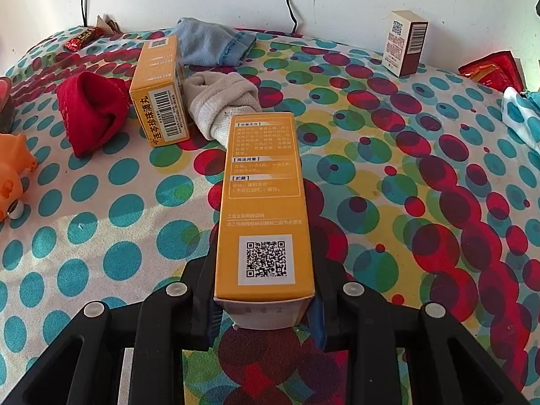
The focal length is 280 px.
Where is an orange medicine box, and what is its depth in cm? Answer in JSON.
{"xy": [263, 274], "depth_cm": 7.8}
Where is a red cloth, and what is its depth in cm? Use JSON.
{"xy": [93, 103], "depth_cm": 16.3}
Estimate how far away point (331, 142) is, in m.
0.186
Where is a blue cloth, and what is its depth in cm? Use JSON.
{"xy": [205, 44], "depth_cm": 25.1}
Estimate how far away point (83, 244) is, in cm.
13.8
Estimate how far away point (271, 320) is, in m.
0.090
